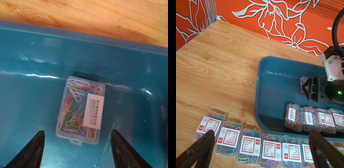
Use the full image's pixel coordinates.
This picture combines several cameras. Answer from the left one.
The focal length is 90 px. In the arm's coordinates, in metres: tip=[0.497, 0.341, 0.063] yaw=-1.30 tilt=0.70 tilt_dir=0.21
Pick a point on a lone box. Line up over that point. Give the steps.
Lone box: at (79, 110)
Going straight down, the gripper lands at: (77, 127)
Offset right in the image ≈ 0.002 m
Offset up in the image ≈ 0.023 m
Image right, in the arm's axes = (cos(yaw), sin(yaw)) = (cos(-1.30), sin(-1.30)) = (0.267, -0.964)
Image up, in the arm's axes = (-sin(yaw), cos(yaw)) = (0.964, 0.267)
Move = offset right · image right + offset up · image up = 0.002 · (0.267, -0.964) + 0.023 · (0.964, 0.267) = (0.023, 0.004) m
Target = tip + move = (0.497, 0.341) + (0.023, 0.004) = (0.520, 0.345) m
Distance to move = √(0.023² + 0.004²) = 0.023 m
Lined up before the move (within 0.02 m)? 0.023 ≥ 0.02, so no
